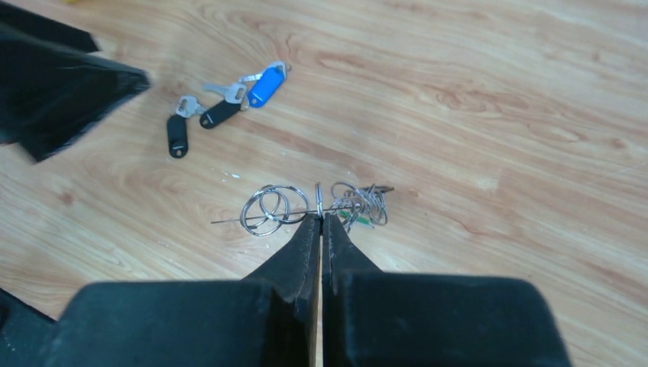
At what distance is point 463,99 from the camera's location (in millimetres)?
314

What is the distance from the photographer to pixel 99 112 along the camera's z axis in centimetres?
20.8

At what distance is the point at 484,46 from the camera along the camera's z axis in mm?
319

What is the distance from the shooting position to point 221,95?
1.157ft

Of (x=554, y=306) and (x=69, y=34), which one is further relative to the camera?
(x=554, y=306)

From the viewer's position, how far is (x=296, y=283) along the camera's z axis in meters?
0.071

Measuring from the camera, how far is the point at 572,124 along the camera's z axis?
11.64 inches

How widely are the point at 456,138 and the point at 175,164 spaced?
28.6cm

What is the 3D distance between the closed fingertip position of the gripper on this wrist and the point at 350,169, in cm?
17.6

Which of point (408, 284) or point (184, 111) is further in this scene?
point (184, 111)

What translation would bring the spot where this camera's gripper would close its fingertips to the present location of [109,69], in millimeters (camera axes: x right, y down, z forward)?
(-124, -87, 51)

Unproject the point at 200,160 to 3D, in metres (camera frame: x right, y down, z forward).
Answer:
(-0.126, -0.022, 0.344)

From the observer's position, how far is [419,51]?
0.328 m

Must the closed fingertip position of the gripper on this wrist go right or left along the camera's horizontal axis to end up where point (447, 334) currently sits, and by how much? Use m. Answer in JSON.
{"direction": "right", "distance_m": 0.018}

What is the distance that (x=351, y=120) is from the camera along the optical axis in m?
0.327

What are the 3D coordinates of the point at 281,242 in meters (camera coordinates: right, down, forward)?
(-0.038, 0.059, 0.318)

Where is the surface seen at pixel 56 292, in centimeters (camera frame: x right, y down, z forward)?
(-28.0, 11.7, 34.4)

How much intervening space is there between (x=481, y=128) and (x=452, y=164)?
0.141 feet

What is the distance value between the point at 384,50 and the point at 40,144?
292mm

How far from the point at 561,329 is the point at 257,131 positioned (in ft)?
1.073

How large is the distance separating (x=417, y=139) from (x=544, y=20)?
0.170 meters

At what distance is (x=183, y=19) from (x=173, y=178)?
18.7cm

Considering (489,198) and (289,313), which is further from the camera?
(489,198)

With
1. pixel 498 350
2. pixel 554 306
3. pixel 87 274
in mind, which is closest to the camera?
pixel 498 350

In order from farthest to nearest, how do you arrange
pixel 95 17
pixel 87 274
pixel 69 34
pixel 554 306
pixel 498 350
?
pixel 95 17
pixel 87 274
pixel 554 306
pixel 69 34
pixel 498 350

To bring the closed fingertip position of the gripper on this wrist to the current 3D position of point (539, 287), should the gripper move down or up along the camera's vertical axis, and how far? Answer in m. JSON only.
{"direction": "down", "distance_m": 0.073}

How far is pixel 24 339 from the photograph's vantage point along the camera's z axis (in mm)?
337
